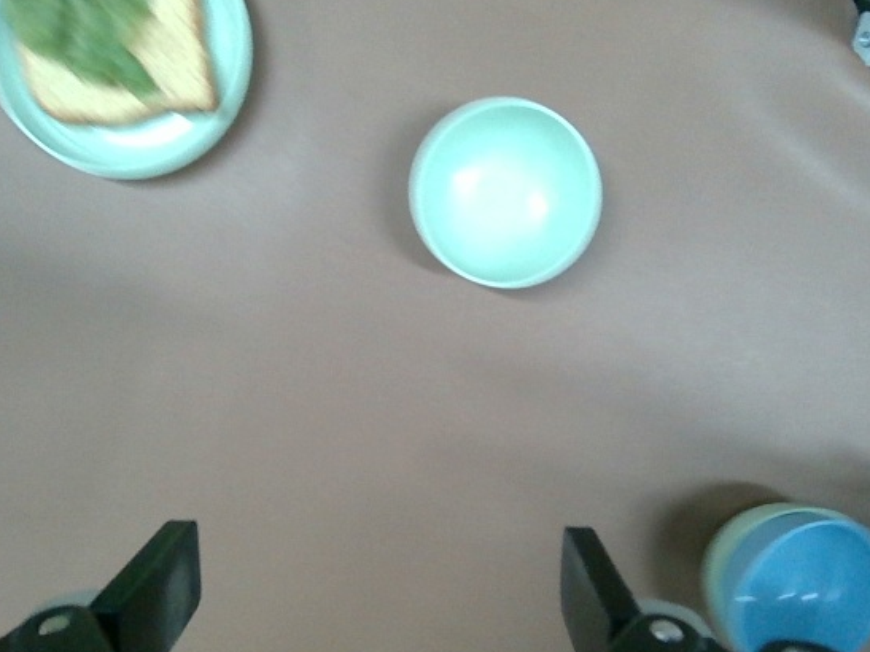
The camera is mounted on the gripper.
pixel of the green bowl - (727, 568)
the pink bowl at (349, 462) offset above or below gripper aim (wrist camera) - pink bowl not found
